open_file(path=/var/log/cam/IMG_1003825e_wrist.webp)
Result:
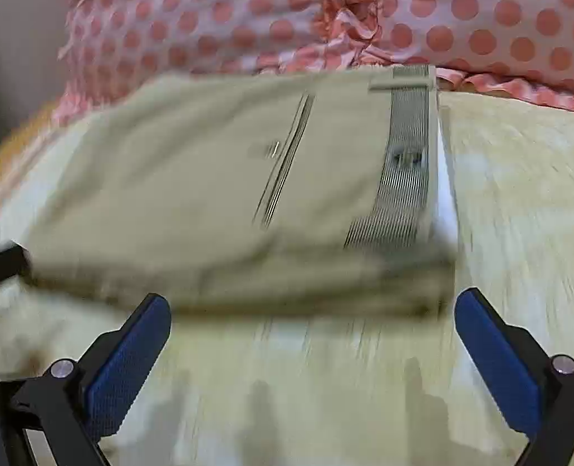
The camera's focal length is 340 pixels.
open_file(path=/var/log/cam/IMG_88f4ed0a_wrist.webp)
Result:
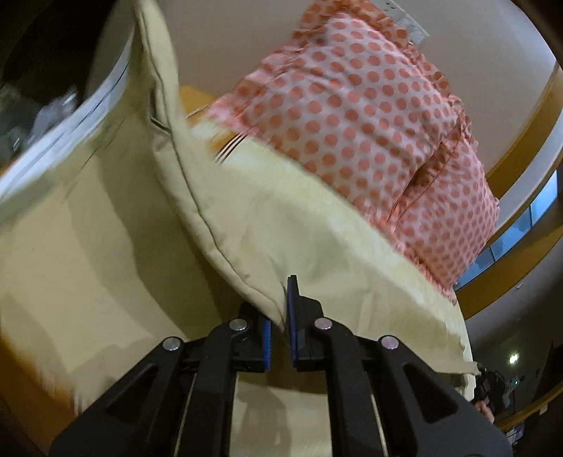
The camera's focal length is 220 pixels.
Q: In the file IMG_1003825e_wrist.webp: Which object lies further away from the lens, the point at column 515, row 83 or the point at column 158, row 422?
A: The point at column 515, row 83
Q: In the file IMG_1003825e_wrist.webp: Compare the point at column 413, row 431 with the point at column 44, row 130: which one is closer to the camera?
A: The point at column 413, row 431
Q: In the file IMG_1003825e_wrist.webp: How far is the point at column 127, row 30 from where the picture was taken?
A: Approx. 14.0 in
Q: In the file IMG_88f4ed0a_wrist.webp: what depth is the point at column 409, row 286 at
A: Approx. 15.3 in
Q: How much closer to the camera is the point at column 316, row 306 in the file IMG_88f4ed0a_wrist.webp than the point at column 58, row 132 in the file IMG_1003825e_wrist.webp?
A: 13.3 in
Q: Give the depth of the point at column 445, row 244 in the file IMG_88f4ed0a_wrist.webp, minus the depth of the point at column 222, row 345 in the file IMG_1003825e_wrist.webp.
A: 12.5 in
